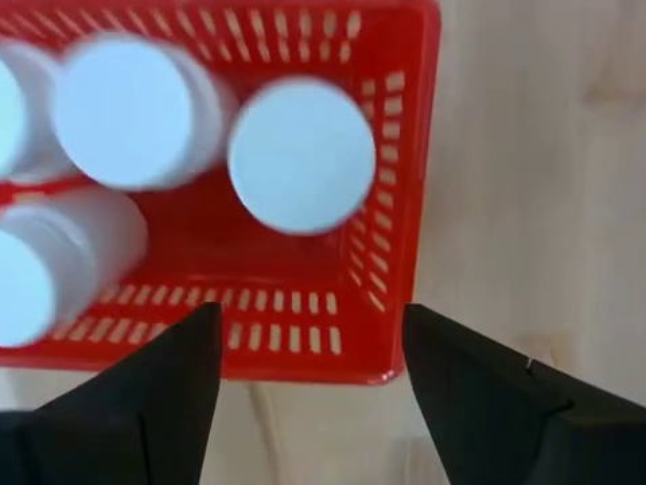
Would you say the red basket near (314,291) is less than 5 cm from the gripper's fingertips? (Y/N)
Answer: N
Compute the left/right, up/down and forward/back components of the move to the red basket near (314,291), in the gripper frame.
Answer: right by 0.7 cm, then down by 2.7 cm, then forward by 7.4 cm
